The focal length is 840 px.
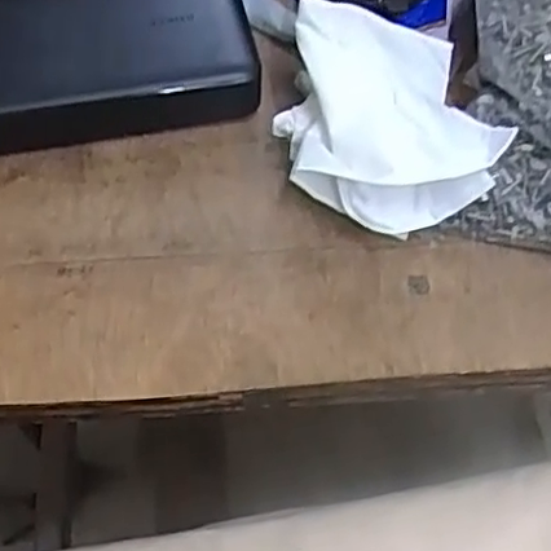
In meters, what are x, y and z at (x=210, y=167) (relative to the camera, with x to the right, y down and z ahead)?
(-0.026, -0.042, 0.324)

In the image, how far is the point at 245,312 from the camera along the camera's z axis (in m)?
0.288

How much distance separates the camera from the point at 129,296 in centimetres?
29.1

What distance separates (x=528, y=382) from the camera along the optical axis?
0.289 metres

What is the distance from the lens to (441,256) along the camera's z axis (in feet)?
1.002

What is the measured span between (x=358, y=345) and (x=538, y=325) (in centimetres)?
6.3

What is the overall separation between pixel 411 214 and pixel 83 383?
0.413 ft

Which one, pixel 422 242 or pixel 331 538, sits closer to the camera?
pixel 331 538

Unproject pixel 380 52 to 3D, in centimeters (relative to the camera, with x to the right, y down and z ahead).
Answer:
(3.9, -8.2, 30.7)

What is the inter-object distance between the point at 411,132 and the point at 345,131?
0.022m

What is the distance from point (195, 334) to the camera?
0.284 meters

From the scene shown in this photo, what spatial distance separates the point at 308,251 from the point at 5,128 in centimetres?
12.4

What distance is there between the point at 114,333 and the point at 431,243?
4.67 inches

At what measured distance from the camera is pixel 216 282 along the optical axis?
0.966 ft

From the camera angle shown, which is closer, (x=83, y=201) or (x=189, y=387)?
(x=189, y=387)

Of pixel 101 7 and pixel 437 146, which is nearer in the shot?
pixel 437 146

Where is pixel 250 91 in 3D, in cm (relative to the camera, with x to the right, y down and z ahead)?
(-1.0, -7.2, 32.4)

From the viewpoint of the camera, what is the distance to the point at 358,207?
29.8cm

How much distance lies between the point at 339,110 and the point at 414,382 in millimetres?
96

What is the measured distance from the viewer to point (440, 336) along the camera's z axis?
11.25 inches

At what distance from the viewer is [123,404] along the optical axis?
0.271 m
